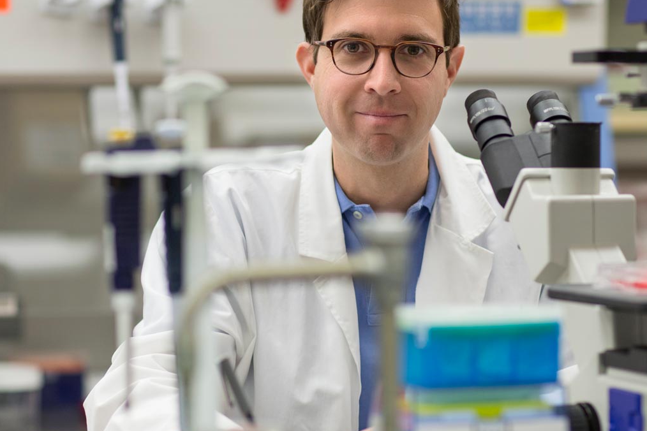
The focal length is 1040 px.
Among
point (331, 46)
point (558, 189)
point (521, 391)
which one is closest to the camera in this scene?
point (521, 391)

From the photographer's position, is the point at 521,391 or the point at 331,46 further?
the point at 331,46

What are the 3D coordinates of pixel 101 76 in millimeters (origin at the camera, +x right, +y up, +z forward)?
(-468, 293, 2205)

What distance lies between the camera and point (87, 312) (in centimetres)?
241

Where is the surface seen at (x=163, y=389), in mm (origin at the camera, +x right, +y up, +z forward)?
(-208, -226, 1352)

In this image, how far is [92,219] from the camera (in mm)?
2437

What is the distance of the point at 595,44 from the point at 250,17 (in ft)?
2.61

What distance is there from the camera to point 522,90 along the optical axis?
8.26 ft

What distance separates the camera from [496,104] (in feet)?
4.80

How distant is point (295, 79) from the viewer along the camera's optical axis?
7.48ft

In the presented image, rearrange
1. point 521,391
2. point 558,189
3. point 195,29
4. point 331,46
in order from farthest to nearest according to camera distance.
point 195,29 > point 331,46 > point 558,189 > point 521,391

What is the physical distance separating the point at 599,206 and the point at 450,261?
2.19 ft

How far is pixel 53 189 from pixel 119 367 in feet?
3.59

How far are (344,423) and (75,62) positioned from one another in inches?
38.1

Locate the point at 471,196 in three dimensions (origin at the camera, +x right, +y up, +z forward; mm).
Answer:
(281, 37, 1956)

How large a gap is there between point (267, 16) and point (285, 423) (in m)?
0.92

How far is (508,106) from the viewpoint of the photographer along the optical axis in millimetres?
2576

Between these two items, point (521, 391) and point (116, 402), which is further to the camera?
point (116, 402)

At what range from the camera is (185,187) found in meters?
0.91

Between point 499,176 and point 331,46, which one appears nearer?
point 499,176

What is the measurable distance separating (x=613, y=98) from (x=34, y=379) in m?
1.54

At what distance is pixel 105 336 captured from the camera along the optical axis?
2.43 metres

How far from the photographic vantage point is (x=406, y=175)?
1924 millimetres
